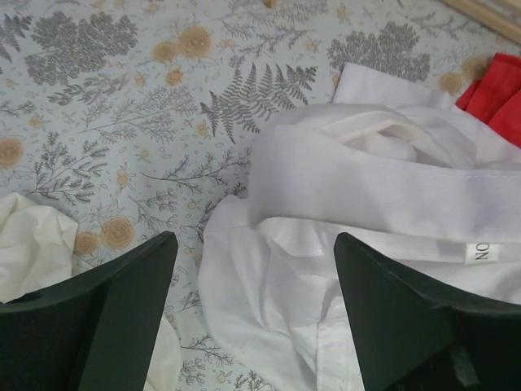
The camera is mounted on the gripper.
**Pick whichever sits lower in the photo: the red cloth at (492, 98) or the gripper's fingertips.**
The gripper's fingertips.

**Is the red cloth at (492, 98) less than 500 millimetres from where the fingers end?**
Yes.

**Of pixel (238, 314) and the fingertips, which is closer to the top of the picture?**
The fingertips.

